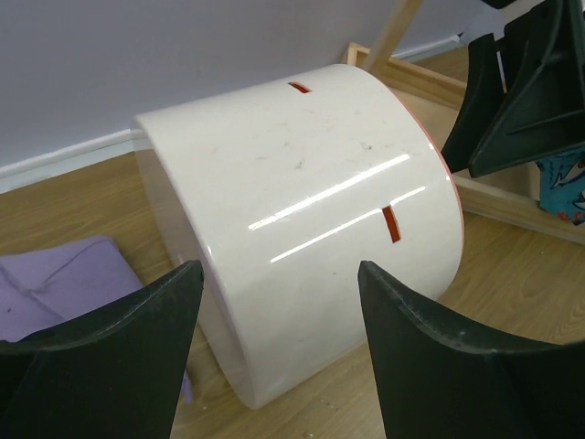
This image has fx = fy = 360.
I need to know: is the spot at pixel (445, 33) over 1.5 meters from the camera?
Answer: No
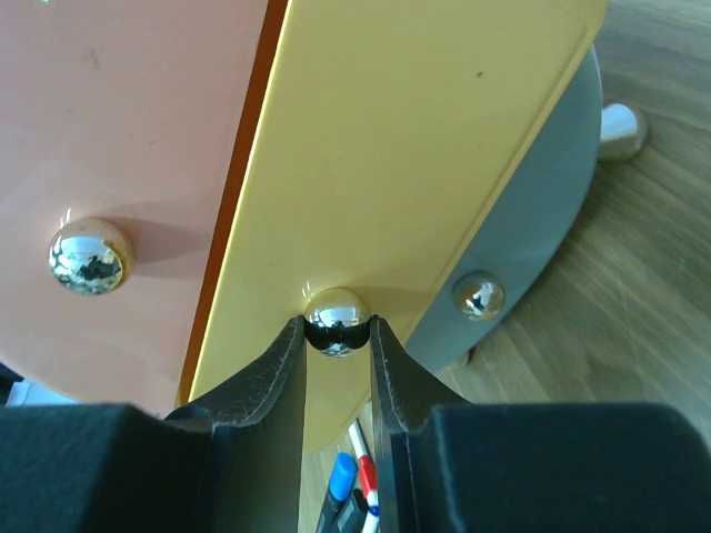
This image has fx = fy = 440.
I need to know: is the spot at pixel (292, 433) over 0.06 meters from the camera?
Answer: Yes
